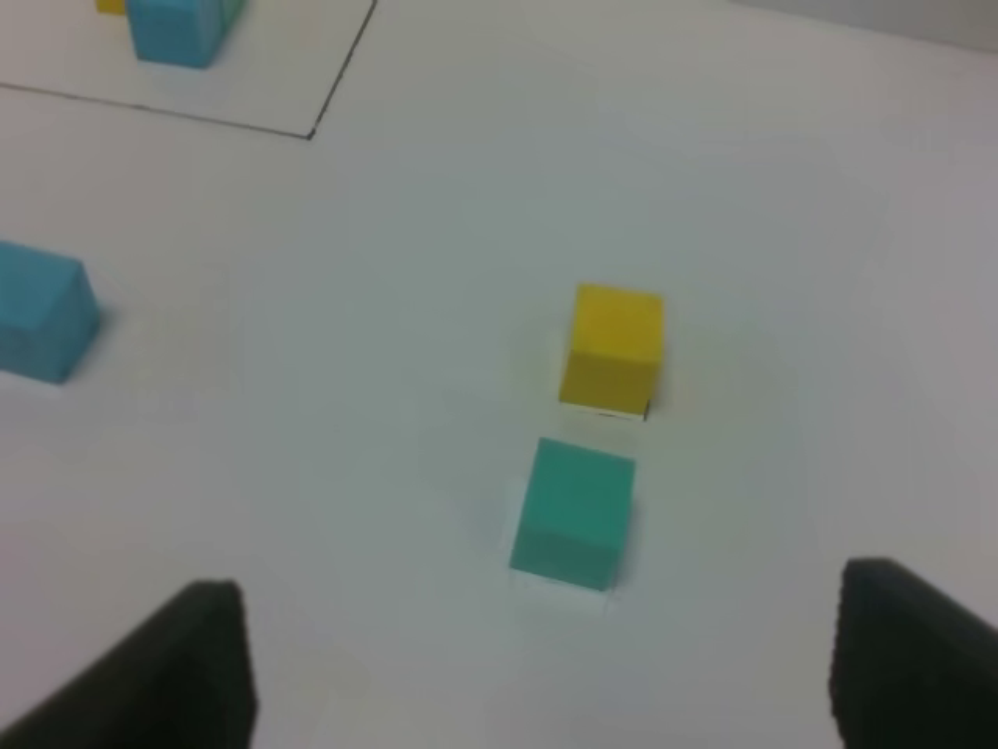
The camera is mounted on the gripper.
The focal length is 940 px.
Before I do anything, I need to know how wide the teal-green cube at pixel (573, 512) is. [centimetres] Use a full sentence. A grasp on the teal-green cube at pixel (573, 512) requires a jaw opening of about 4.1 cm.
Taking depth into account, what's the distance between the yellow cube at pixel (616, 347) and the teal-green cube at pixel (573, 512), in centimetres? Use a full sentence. The segment joining the yellow cube at pixel (616, 347) and the teal-green cube at pixel (573, 512) has a length of 8.5 cm.
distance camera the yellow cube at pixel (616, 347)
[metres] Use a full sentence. The yellow cube at pixel (616, 347) appears at a camera distance of 0.408 m.
